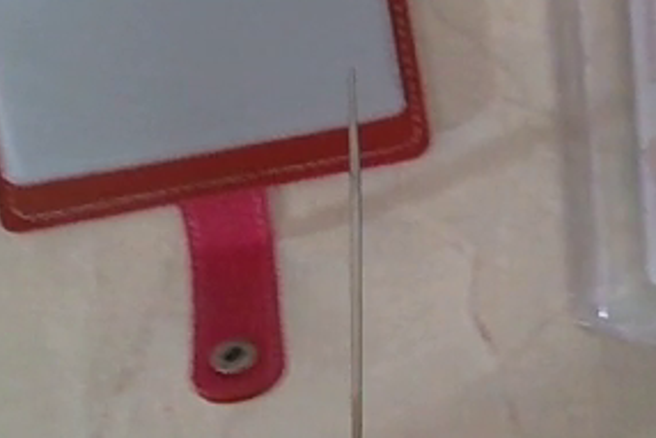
Input: How far should the jaws open to grab the red strap?
Output: The red strap: about 20 mm.
Input: Find the distance between the red strap and the camera.
Output: That's 194 mm.
